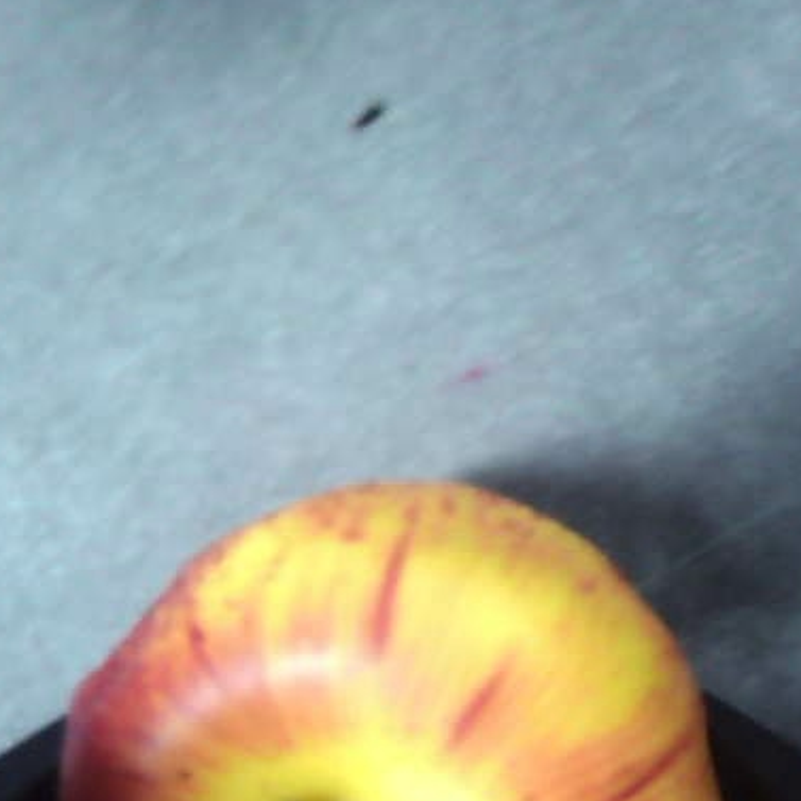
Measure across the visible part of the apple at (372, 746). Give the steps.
Actual size ~ 6.1 cm
Edge pixels: (64, 746), (706, 746)
Size in pixels = 706 - 64 = 642 px
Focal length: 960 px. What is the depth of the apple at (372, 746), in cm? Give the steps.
Distance from the camera = focal length * actual size / size in pixels = 960 * 6.1 / 642 = 9.1 cm
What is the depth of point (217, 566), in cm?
9.2
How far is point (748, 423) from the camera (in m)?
0.137
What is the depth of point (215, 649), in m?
0.086
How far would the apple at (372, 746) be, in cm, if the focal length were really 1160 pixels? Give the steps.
Distance from the camera = focal length * actual size / size in pixels = 1160 * 6.1 / 642 = 11.0 cm
